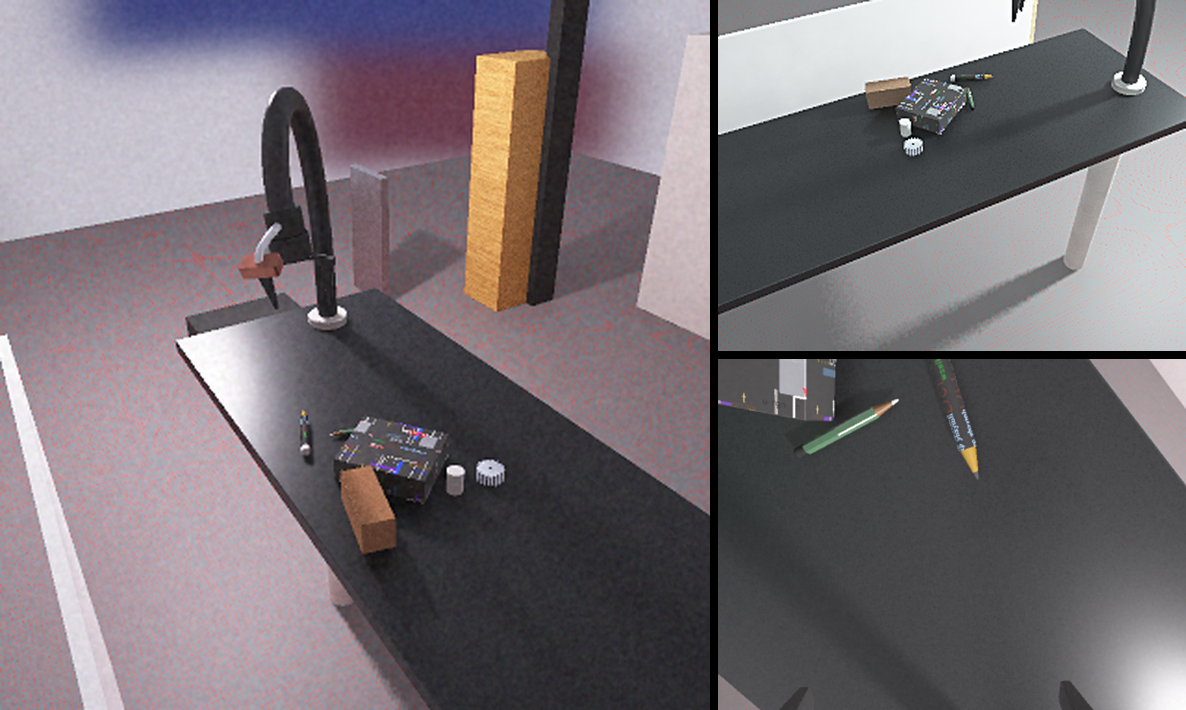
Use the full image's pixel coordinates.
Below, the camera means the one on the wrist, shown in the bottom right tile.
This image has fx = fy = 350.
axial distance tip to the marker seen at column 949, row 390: 19.0 cm.
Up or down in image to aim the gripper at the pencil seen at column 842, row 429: Up.
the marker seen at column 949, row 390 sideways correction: Right by 0.4 cm.
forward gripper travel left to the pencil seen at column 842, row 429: 20.9 cm.
